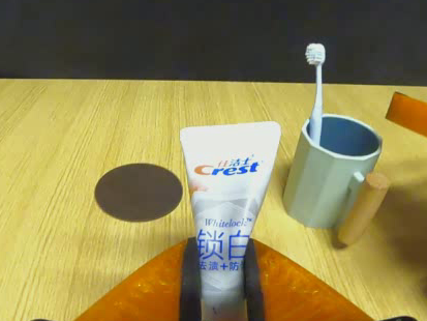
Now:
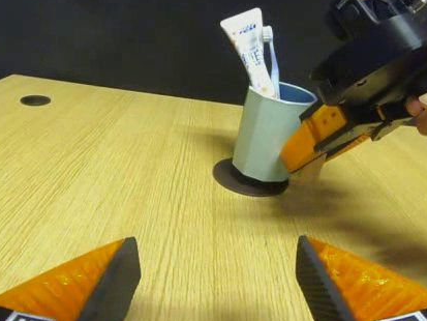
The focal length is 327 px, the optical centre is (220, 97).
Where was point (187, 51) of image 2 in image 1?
[90, 28]
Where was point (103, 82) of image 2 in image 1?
[19, 67]
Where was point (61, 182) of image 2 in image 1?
out of view
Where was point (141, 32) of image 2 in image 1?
[39, 14]
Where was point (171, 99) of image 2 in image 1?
[83, 76]
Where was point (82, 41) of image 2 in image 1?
out of view
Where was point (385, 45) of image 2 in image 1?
moved
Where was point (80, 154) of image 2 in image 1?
out of view
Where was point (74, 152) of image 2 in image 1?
out of view
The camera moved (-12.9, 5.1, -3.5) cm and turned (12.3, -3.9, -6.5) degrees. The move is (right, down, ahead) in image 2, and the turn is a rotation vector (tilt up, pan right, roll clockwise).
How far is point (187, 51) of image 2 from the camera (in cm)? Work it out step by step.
Same point in image 1: (90, 28)
Lens distortion: too large to triangulate
Depth by eye: about 63.5 cm
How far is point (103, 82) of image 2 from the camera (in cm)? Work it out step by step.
Same point in image 1: (19, 67)
Lens distortion: too large to triangulate
Depth by eye: about 65.4 cm
